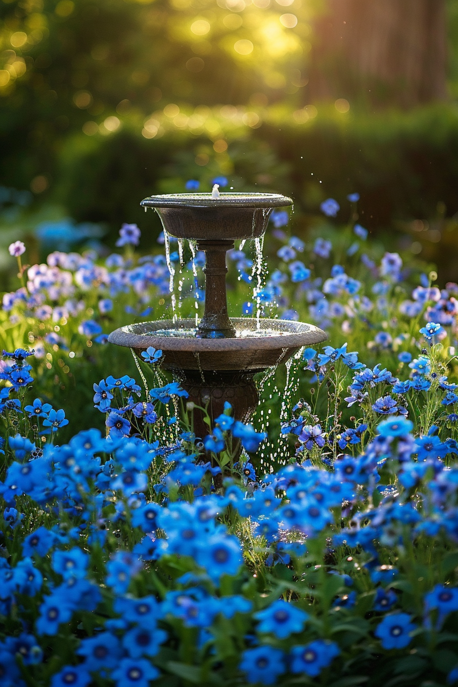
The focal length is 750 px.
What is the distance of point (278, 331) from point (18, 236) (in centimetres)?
536

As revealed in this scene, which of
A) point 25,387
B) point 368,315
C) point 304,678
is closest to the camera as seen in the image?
point 304,678

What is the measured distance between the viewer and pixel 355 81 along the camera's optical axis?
1209cm

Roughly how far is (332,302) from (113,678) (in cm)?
409

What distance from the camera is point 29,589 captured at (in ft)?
6.59

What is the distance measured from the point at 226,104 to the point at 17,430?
27.0 meters

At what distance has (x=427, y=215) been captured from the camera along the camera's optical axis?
9.68 metres

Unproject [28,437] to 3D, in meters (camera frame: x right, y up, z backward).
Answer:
(-0.89, -0.42, -3.32)

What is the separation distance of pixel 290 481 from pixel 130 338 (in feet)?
3.32

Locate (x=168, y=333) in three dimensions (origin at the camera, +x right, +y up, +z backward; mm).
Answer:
(-285, 50, -3557)

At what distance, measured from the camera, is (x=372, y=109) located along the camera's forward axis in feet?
37.4

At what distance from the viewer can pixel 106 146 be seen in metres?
9.68

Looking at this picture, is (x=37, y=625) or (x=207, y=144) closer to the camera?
(x=37, y=625)

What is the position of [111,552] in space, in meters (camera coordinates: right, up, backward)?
(-0.38, -0.67, -2.40)

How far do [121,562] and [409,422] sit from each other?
0.77 metres

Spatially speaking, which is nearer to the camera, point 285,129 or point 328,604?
point 328,604

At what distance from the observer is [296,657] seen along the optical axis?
5.53 ft

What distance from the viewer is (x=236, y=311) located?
460 centimetres

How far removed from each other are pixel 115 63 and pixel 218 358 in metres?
24.1

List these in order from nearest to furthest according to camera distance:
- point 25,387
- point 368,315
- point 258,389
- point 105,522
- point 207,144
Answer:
point 105,522
point 25,387
point 258,389
point 368,315
point 207,144

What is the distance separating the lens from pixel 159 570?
236 cm

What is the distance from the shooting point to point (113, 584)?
66.4 inches

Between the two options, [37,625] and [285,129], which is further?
[285,129]
